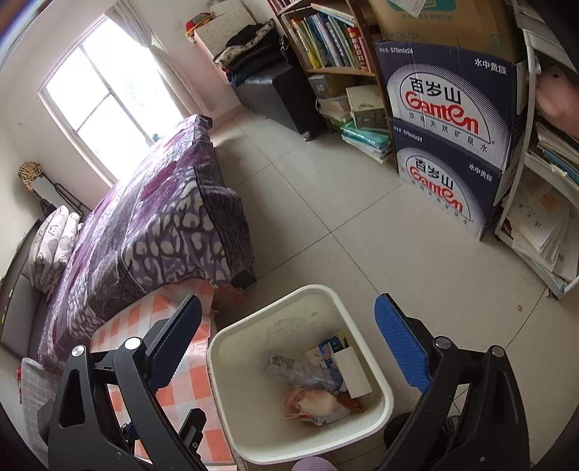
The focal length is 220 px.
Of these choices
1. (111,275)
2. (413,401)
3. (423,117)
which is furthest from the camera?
(111,275)

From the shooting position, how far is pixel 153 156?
1.076 m

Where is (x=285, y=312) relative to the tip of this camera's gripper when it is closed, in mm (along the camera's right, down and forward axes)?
(-8, 81, 202)

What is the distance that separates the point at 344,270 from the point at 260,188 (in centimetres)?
59.2

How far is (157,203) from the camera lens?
0.535 metres

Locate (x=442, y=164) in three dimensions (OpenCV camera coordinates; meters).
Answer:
(0.388, -0.184, 0.451)

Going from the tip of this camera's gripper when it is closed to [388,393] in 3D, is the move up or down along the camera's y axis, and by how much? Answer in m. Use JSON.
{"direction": "down", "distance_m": 0.136}

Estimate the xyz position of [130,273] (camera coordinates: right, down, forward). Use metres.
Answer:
(-0.423, 0.098, 0.475)

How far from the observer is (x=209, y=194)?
49.5 cm

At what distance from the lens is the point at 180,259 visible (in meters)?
0.472

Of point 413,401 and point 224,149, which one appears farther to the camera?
point 224,149

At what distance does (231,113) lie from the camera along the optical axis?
6.790 feet

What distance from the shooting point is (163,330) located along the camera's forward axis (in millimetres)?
78

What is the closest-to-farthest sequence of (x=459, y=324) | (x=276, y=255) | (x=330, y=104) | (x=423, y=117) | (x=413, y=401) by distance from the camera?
(x=413, y=401) < (x=459, y=324) < (x=423, y=117) < (x=276, y=255) < (x=330, y=104)

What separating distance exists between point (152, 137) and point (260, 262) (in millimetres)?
2259

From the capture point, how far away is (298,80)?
32.61 inches

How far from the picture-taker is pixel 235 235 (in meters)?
0.541

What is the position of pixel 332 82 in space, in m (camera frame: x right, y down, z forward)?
(0.173, -0.630, 0.743)

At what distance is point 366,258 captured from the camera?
59.4cm

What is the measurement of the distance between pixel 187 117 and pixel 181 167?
1.716m

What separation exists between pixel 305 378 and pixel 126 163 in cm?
280.9

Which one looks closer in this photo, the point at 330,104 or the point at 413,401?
the point at 413,401

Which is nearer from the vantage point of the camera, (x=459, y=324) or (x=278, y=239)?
(x=459, y=324)

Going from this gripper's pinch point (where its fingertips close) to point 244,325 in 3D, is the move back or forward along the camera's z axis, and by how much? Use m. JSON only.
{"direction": "forward", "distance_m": 0.192}

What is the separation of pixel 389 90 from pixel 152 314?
82.3 centimetres

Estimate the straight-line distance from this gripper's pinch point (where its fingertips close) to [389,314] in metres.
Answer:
0.059

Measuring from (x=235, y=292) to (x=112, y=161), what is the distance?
8.308 feet
